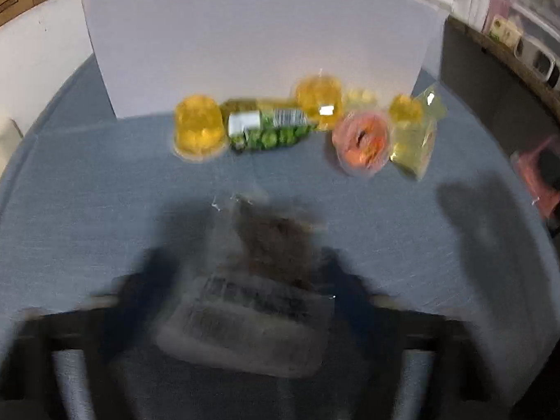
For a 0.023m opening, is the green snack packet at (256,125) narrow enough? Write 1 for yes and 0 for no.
0
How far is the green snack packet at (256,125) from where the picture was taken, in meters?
Around 0.160m
